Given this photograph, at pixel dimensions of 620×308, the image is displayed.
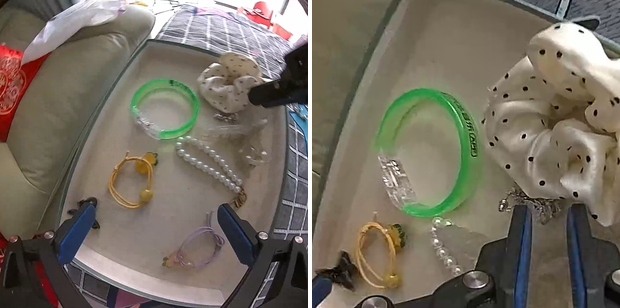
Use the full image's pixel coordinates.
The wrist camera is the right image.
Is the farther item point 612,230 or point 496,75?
point 496,75

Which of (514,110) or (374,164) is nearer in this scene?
(514,110)

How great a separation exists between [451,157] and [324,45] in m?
0.365

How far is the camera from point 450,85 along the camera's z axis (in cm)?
19.5

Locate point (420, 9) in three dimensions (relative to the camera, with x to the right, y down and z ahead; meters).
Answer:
(-0.032, -0.089, 0.194)

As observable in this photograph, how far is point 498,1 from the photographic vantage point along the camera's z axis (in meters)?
0.154

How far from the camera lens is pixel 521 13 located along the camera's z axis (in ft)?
0.489

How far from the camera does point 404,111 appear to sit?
0.700 feet

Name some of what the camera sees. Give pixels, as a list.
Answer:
- small metal chain (529, 202)
- yellow bracelet (378, 250)
- bangle (432, 154)

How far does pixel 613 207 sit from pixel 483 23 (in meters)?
0.123

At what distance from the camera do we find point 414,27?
7.91 inches

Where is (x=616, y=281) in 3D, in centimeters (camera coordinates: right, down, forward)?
(3.5, 3.2, 7.0)

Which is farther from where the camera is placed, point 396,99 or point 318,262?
point 318,262

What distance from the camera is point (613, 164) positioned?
10.8 cm

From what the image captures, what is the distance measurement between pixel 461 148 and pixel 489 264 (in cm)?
9.5

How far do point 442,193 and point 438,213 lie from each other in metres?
0.015

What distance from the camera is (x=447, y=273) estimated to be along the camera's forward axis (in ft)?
0.669

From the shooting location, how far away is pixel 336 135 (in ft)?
0.733
